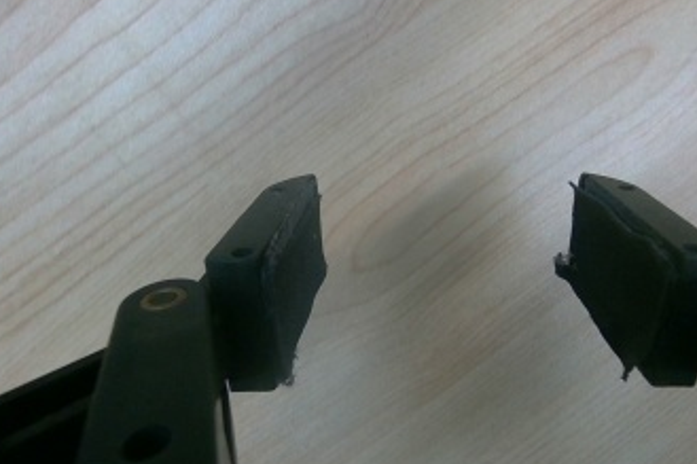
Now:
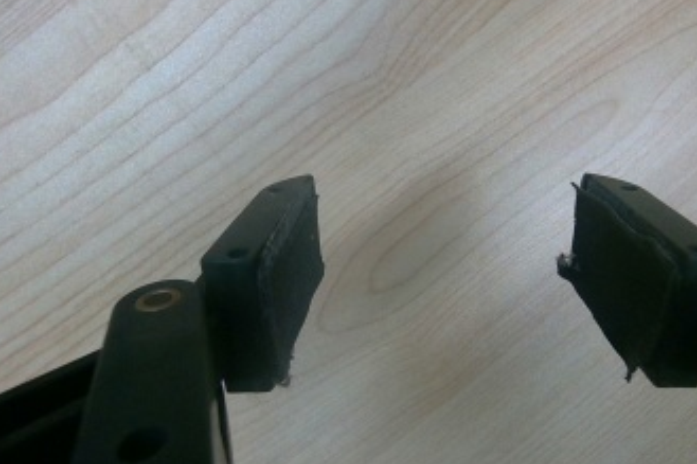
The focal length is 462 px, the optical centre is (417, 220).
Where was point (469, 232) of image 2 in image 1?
[469, 203]
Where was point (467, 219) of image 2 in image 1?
[467, 188]
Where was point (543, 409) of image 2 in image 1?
[549, 406]
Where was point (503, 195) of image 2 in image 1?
[510, 161]
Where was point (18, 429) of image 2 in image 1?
on the gripper
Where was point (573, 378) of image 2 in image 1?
[584, 371]
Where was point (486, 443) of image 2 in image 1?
[483, 441]
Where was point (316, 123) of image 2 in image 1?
[291, 72]
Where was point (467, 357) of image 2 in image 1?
[464, 345]
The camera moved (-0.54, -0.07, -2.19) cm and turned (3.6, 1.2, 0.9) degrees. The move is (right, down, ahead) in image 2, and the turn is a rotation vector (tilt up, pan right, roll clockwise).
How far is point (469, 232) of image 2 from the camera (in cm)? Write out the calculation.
Same point in image 1: (469, 203)
Lens distortion: small
Corrected for the turn = (469, 203) rotated by (-3.6, -1.2, -0.9) degrees = (459, 231)
Shift in x = 459 − 469 = -10 px
Pixels from centre = 459 − 417 = 42 px
Depth = (focal length × move right − pixels from centre × move ahead) / shift = (462 × (-0.54) − 42 × (-2.19)) / (-10) = (-249.48 − (-91.98)) / (-10) = -157.5 / (-10) = 15.8 cm
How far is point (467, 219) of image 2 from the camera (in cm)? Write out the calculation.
Same point in image 1: (467, 188)
Lens distortion: small
Corrected for the turn = (467, 188) rotated by (-3.6, -1.2, -0.9) degrees = (457, 216)
Shift in x = 457 − 467 = -10 px
Pixels from centre = 457 − 417 = 40 px
Depth = (focal length × move right − pixels from centre × move ahead) / shift = (462 × (-0.54) − 40 × (-2.19)) / (-10) = (-249.48 − (-87.6)) / (-10) = -161.88 / (-10) = 16.2 cm
